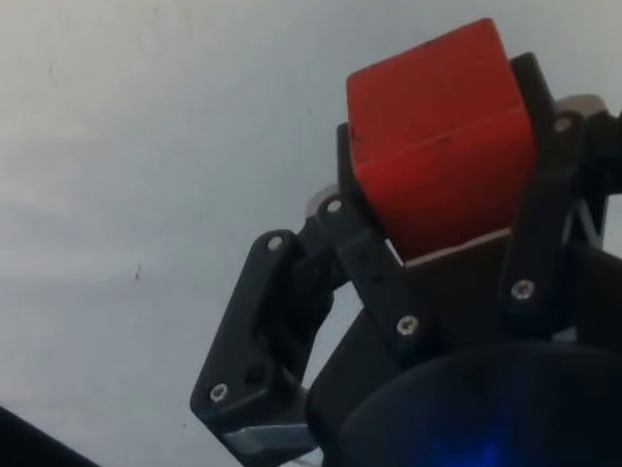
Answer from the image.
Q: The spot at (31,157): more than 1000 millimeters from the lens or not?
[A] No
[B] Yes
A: A
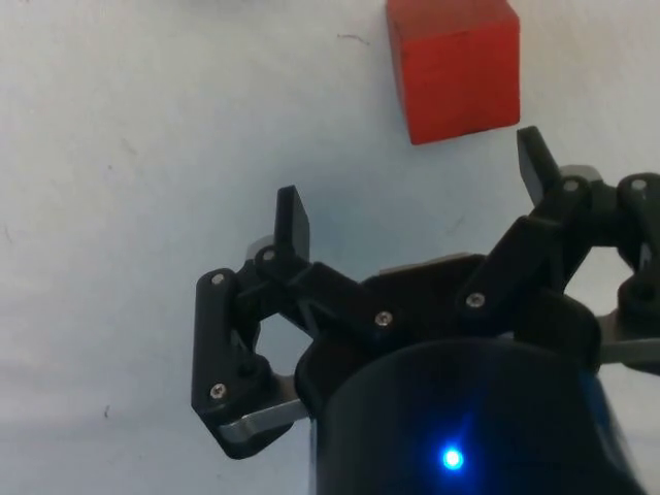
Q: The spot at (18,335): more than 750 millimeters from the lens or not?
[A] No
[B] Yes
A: A
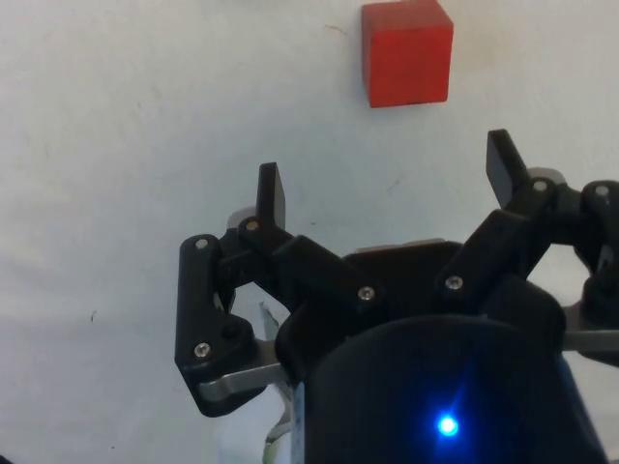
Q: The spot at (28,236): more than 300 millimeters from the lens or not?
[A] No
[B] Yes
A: B
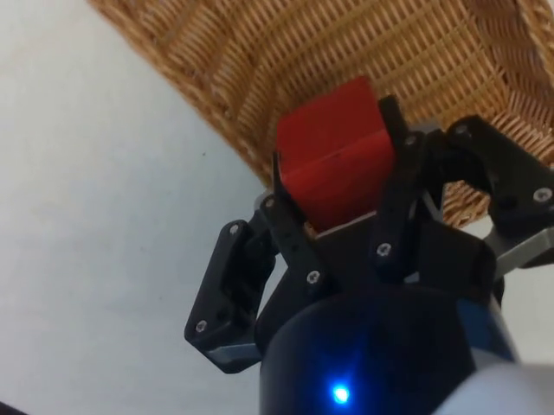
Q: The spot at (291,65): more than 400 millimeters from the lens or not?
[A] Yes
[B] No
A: B
